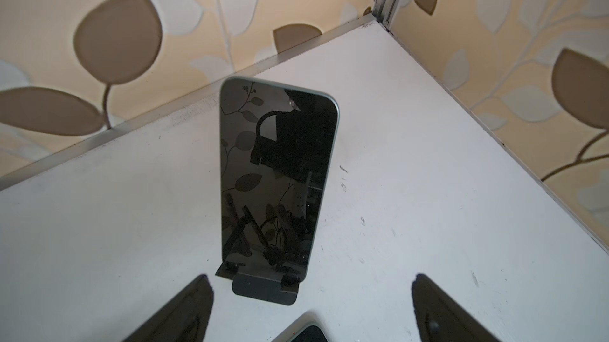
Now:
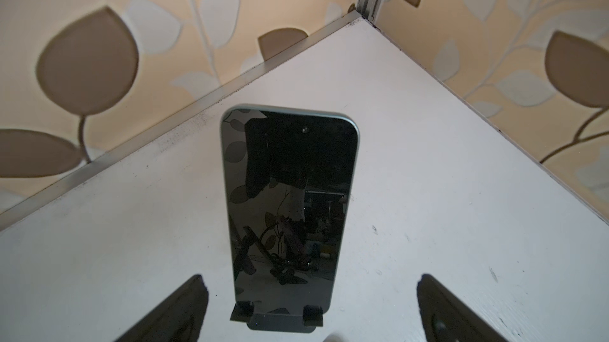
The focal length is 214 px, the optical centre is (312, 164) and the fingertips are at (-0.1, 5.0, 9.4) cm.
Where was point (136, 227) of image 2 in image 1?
[143, 191]
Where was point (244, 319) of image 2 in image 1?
[228, 276]
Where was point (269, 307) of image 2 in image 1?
[251, 269]
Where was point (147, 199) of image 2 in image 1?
[156, 167]
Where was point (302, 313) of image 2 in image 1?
[281, 280]
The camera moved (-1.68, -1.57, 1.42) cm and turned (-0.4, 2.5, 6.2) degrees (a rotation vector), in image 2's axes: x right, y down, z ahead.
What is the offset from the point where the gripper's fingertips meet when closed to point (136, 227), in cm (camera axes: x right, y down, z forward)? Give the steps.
Match in image 1: (143, 191)
Lens distortion: small
Without the rotation = (143, 191) rotated by (0.4, -2.5, -6.2) degrees = (132, 210)
Parallax in y = 210 - 227 = -17 px
Pixels from centre = 210 - 164 = 46 px
Depth = (focal length × move down - pixels from centre × move ahead) / parallax = (214 × (-1.57) - 46 × 1.42) / (-17) = (-335.98 - 65.32) / (-17) = -401.3 / (-17) = 23.6 cm
Right of the camera ≈ -19.5 cm
Down from the camera ≈ 6.6 cm
From the fingertips = (right, down, depth) - fingertips = (-19.5, 6.6, 23.6) - (-0.1, 5.0, 9.4) = (-19.4, 1.6, 14.2) cm
Is that point where the fingertips would close? no
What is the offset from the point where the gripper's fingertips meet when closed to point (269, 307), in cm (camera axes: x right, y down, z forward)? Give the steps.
Match in image 1: (251, 269)
Lens distortion: small
Without the rotation = (251, 269) rotated by (0.4, -2.5, -6.2) degrees = (253, 275)
Parallax in y = 275 - 307 = -32 px
Pixels from centre = 275 - 164 = 111 px
Depth = (focal length × move down - pixels from centre × move ahead) / parallax = (214 × (-1.57) - 111 × 1.42) / (-32) = (-335.98 - 157.62) / (-32) = -493.6 / (-32) = 15.4 cm
Right of the camera ≈ -3.2 cm
Down from the camera ≈ 9.7 cm
From the fingertips = (right, down, depth) - fingertips = (-3.2, 9.7, 15.4) - (-0.1, 5.0, 9.4) = (-3.1, 4.7, 6.0) cm
Is that point where the fingertips would close? no
